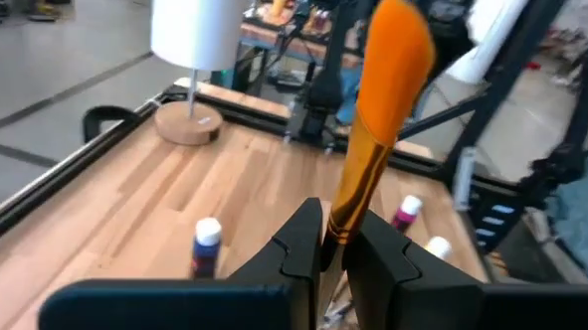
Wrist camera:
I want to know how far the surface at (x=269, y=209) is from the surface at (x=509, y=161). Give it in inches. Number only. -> 126.1
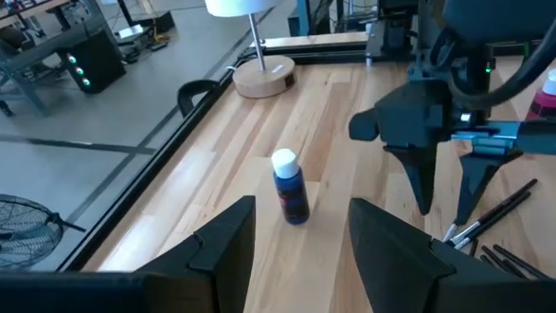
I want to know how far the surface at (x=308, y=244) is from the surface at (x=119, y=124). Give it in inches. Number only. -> 105.1
